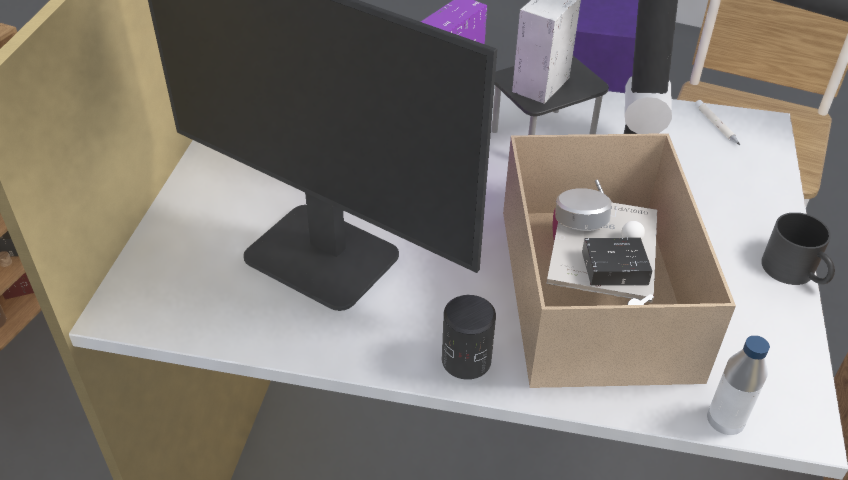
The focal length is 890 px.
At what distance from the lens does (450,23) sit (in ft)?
4.678

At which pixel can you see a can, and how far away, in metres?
[583, 209], 1.352 metres

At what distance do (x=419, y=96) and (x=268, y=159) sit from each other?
0.363 meters

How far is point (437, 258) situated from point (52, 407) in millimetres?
1436

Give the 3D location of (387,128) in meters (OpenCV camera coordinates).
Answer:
(-0.049, -0.150, 1.201)

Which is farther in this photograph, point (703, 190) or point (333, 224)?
point (703, 190)

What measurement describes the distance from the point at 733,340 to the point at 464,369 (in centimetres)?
42.5

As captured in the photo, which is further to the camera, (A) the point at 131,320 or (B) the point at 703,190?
(B) the point at 703,190

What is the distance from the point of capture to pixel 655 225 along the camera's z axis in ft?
4.605

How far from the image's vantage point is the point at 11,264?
2.551 metres

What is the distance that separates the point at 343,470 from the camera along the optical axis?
227.4 centimetres

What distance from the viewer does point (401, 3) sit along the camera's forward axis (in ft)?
13.138

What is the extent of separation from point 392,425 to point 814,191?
4.233 ft

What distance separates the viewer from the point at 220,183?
161.9cm

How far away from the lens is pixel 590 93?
1.616 metres

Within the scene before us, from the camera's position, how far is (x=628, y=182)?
1.526m

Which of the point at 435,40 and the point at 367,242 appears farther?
the point at 367,242

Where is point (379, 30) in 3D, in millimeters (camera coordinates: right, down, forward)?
(-55, -259, 1104)
